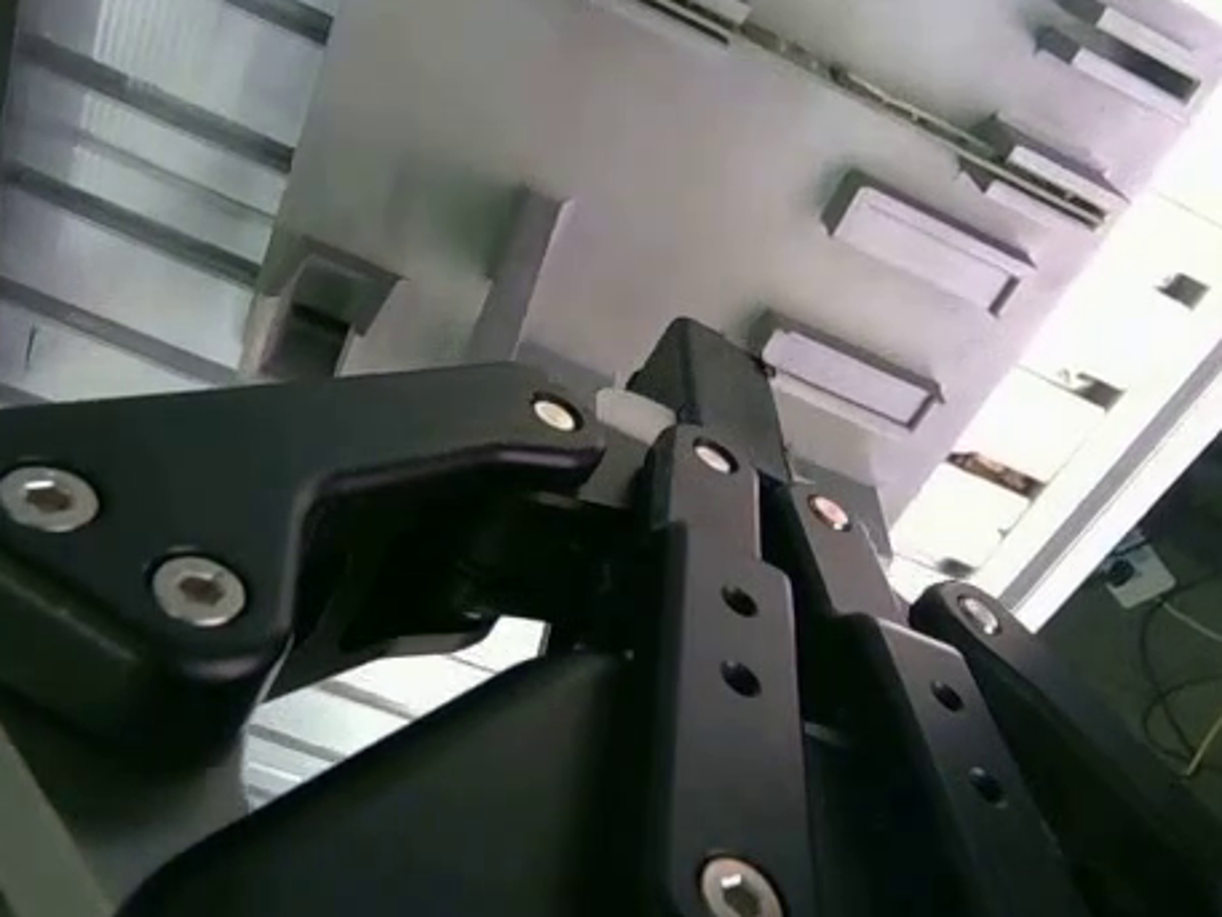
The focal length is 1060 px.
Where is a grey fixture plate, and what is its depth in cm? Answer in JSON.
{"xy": [477, 86], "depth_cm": 28.4}
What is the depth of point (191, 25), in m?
0.284
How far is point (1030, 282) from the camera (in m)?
0.302
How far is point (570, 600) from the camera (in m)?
0.117
